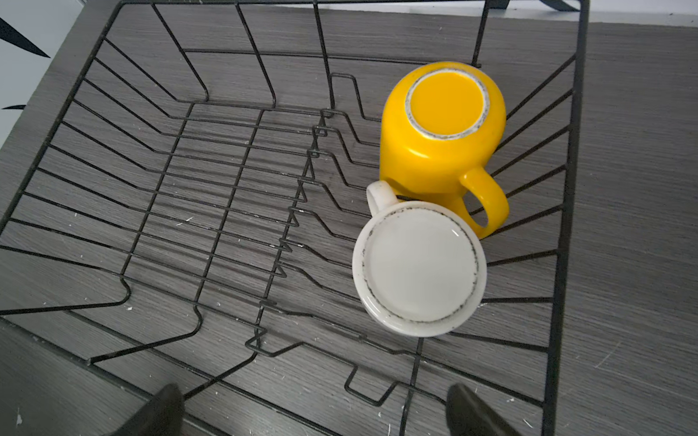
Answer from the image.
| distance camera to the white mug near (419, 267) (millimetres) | 190 |
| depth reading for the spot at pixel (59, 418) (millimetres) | 295 |
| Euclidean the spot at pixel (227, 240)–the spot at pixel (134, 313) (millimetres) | 140 |
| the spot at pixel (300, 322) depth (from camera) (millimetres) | 292 |
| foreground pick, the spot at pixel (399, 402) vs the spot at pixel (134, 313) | spot at pixel (399, 402) |
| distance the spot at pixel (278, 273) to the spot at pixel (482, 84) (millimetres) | 224 |
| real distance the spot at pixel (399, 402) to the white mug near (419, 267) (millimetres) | 143 |
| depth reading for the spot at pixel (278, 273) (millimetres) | 290 |
